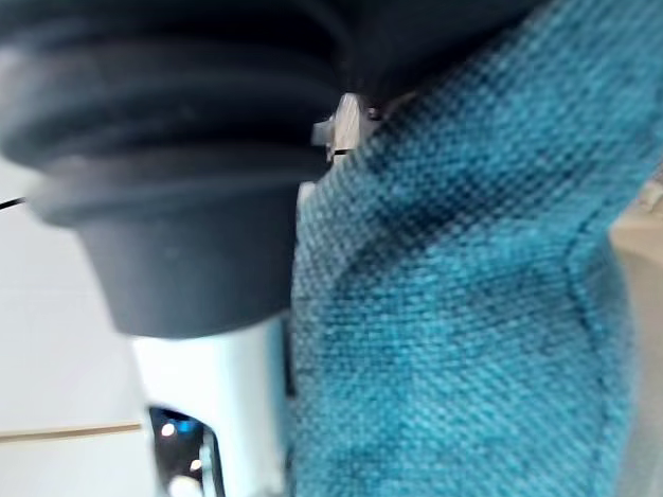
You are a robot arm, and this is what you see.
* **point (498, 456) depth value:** 82 millimetres
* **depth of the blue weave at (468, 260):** 79 millimetres
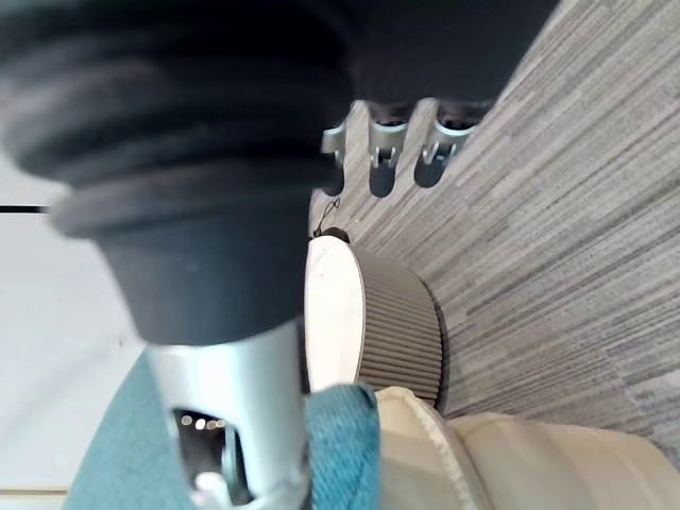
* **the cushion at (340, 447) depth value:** 118 millimetres
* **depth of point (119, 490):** 237 millimetres
